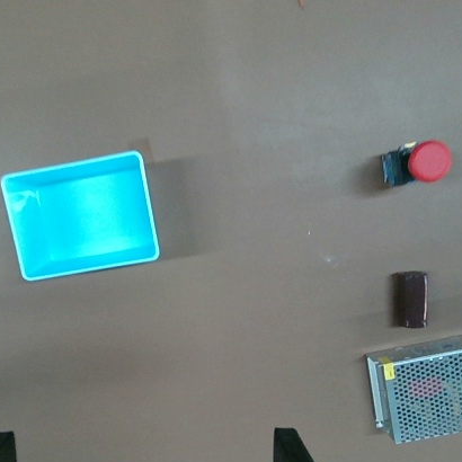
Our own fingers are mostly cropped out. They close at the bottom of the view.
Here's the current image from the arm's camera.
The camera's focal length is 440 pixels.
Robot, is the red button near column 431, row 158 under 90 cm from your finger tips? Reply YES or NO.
YES
